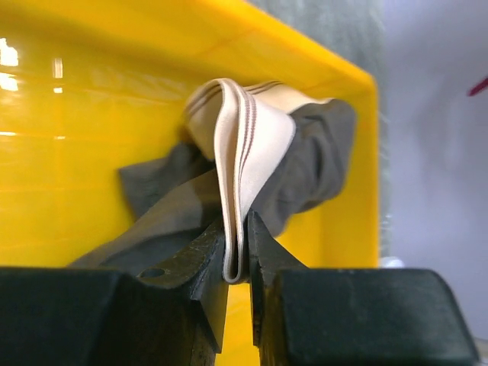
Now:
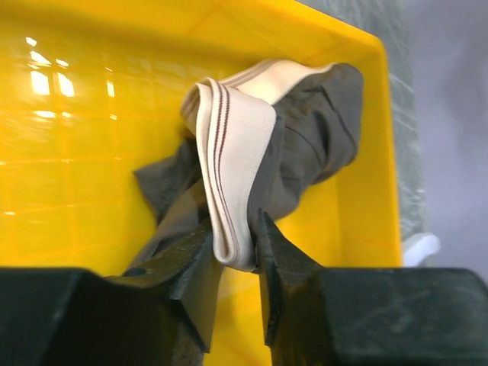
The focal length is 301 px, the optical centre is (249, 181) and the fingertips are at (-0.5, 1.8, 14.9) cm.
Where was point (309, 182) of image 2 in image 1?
[297, 208]
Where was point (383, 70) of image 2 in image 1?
[374, 108]
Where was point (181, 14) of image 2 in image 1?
[195, 37]
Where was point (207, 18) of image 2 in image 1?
[218, 44]
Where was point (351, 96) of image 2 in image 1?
[345, 130]
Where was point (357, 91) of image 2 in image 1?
[351, 127]
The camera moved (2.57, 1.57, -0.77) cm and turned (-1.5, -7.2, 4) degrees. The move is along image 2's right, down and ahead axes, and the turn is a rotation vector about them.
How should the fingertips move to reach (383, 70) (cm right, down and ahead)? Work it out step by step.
Match in image 1: (374, 108)
Lens distortion: small
With the camera's turn undone = (374, 108) rotated by (1.5, 7.2, -4) degrees = (416, 84)
Parallax in x = 416 - 383 = 33 px
Pixels from centre = 416 - 249 = 167 px
Depth = (focal length × move right - pixels from centre × move ahead) / parallax = (301 × 2.57 - 167 × (-0.77)) / 33 = (773.57 - (-128.59)) / 33 = 902.16 / 33 = 27.3 cm
Right of the camera ≈ 12.4 cm
Down from the camera ≈ -10.2 cm
Offset = (right, down, depth) - fingertips = (12.4, -10.2, 27.3) - (-0.5, 1.8, 14.9) = (12.9, -12.0, 12.4) cm
Between the fingers? no
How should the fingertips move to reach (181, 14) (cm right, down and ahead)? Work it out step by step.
Match in image 1: (195, 37)
Lens distortion: small
With the camera's turn undone = (195, 37) rotated by (1.5, 7.2, -4) degrees = (223, 32)
Parallax in x = 223 - 181 = 42 px
Pixels from centre = 223 - 249 = -26 px
Depth = (focal length × move right - pixels from centre × move ahead) / parallax = (301 × 2.57 - (-26) × (-0.77)) / 42 = (773.57 - 20.02) / 42 = 753.55 / 42 = 17.9 cm
Right of the camera = (x - centre x) × depth / focal length = (181 - 249) × 17.9 / 301 = -4.0 cm
Down from the camera = (y - centre y) × depth / focal length = (14 - 181) × 17.9 / 301 = -9.9 cm
Offset = (right, down, depth) - fingertips = (-4.0, -9.9, 17.9) - (-0.5, 1.8, 14.9) = (-3.5, -11.7, 3.0) cm
Between the fingers? no
